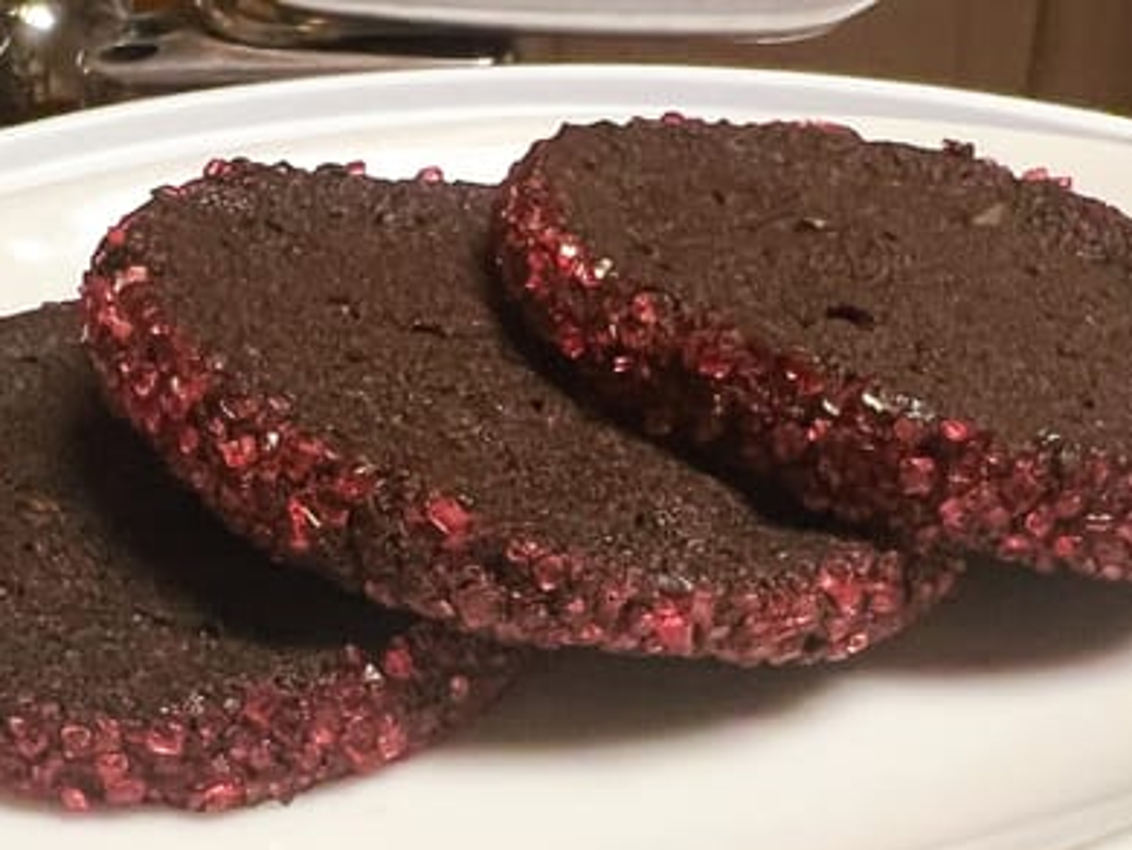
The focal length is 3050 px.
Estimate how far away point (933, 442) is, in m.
0.180
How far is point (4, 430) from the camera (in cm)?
19.8
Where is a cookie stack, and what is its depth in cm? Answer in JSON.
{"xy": [509, 445], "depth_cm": 18.4}
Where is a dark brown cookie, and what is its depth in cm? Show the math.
Location: (442, 433)
Edges: (103, 250), (851, 651)
Span in pixels = √((851 − 103)² + (651 − 250)²) = 849 px
Actual span ≈ 5.1 cm
Distance = focal length × actual span / span in pixels = 3050 × 5.1 / 849 = 18.3 cm
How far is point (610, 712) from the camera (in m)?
0.185
